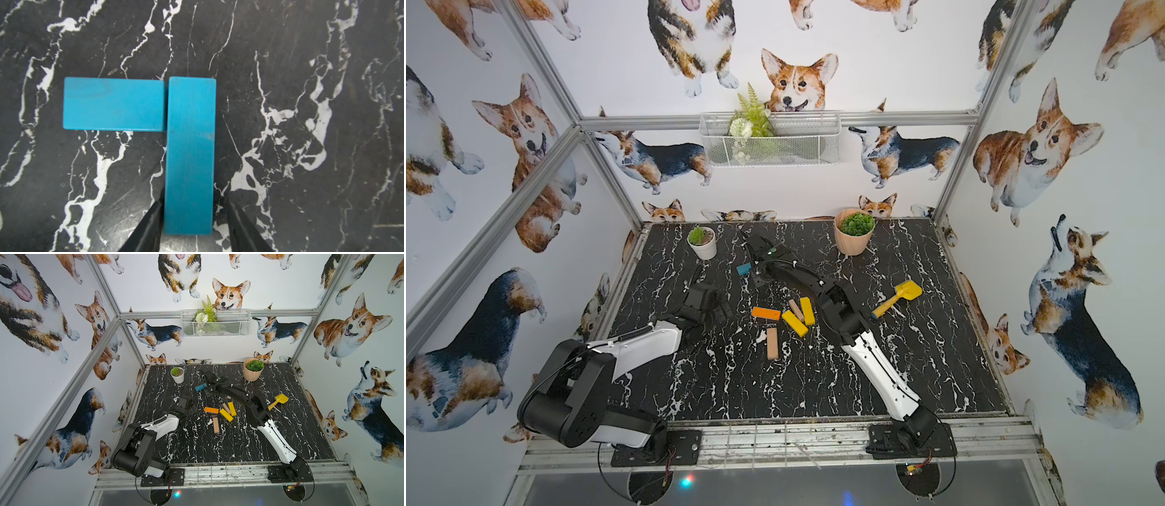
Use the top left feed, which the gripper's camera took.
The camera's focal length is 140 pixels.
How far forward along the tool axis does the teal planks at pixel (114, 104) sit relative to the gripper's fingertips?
1.6 centimeters
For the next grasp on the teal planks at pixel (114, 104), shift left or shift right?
left
